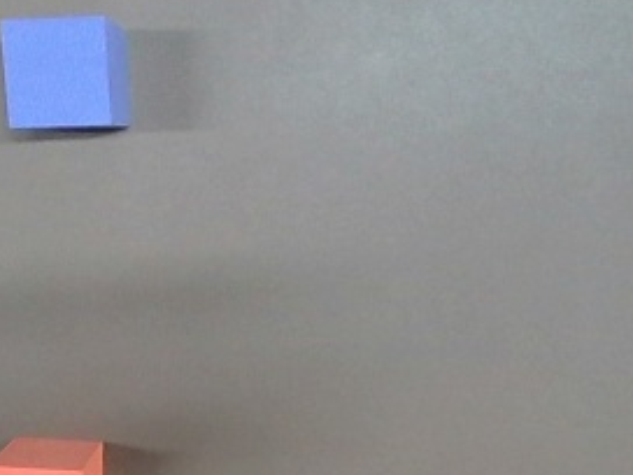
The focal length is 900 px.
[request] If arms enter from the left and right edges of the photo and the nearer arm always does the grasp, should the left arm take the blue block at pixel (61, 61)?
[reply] yes
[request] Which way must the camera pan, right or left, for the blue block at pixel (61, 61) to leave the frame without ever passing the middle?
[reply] right
